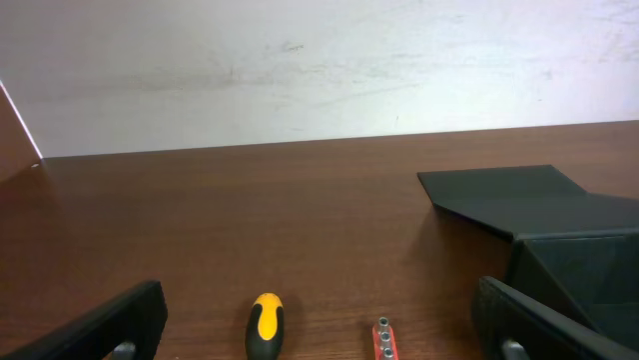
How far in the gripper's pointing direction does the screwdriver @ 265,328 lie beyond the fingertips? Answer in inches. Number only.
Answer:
3.9
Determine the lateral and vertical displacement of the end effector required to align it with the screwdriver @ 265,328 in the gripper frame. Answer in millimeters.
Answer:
41 to the left, 136 down
